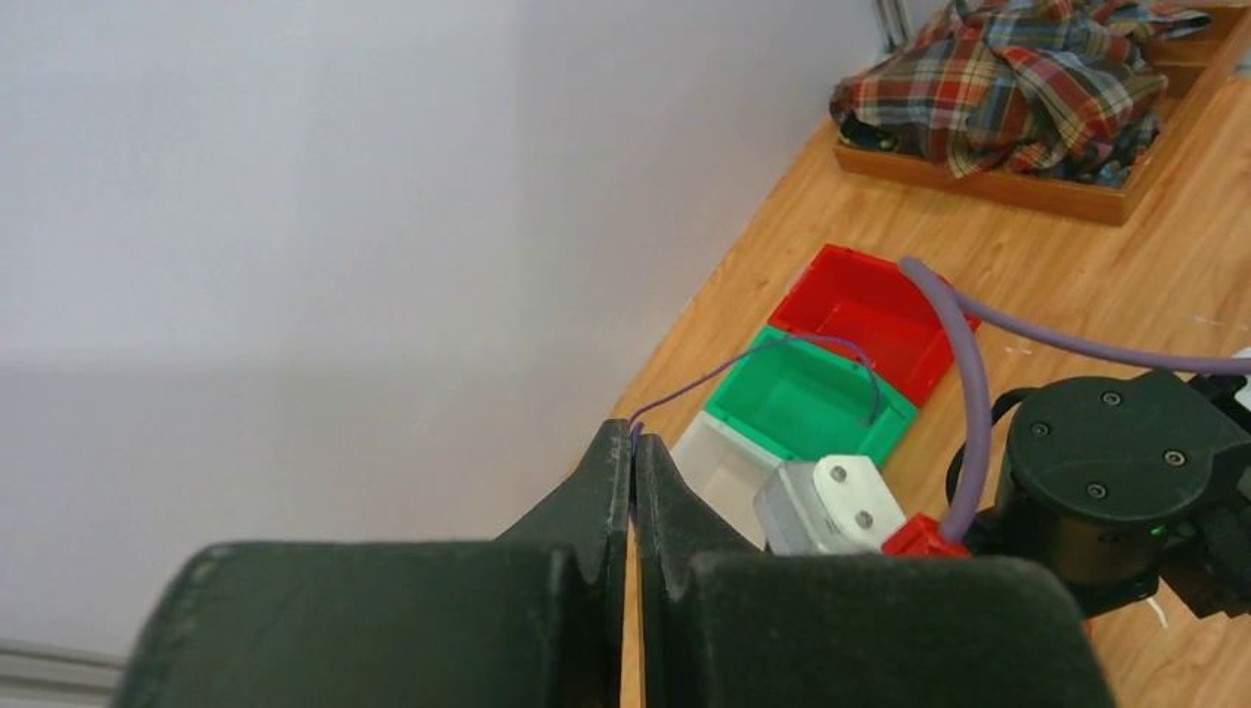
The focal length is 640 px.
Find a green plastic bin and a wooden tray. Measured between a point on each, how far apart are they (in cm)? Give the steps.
Green plastic bin: at (792, 397), depth ≈ 74.3 cm
Wooden tray: at (1197, 58), depth ≈ 65.4 cm
Offset across the image ≈ 53.5 cm
Depth offset = 74.3 - 65.4 = 8.9 cm
Distance = √(offset across the image² + depth offset²) = √(53.5² + 8.9²) = 54.2 cm
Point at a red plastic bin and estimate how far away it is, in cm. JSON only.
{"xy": [853, 301], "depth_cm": 76.4}
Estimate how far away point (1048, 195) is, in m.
0.672
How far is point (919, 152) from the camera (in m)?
0.770
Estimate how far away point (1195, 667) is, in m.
0.457
